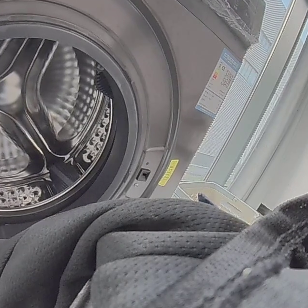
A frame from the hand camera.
Where along the depth axis is the drum near (9, 124), counting from the camera? Reply in plain English. Answer: The depth of the drum near (9, 124) is 510 mm.
Point (45, 56) and point (170, 123): which one is nearer to the camera? Reply in plain English. Answer: Of point (45, 56) and point (170, 123), the lower depth value goes to point (170, 123).
What's the distance from my viewpoint to point (26, 93)? Reply in plain English. Answer: Point (26, 93) lies at roughly 493 mm from the camera.
Point (77, 76) — depth? Reply in plain English. Answer: Along the camera's viewing axis, point (77, 76) is 572 mm out.
Determine whether point (162, 87) is positioned at a distance of less than 260 mm from the camera. Write 1 for yes and 0 for no. Answer: 0
how much farther is point (212, 60) compared to point (101, 15)
Reply in plain English. Answer: How much farther point (212, 60) is than point (101, 15) from the camera: 125 mm.
Please estimate how far the drum near (9, 124) lies from point (101, 15). Reply in plain English. Answer: In the real scene, the drum near (9, 124) and point (101, 15) are separated by 382 mm, point to point.
Roughly how far is point (212, 60) from point (77, 76) in the actual scene? Reply in plain English. Answer: Point (77, 76) lies at a distance from point (212, 60) of about 338 mm.
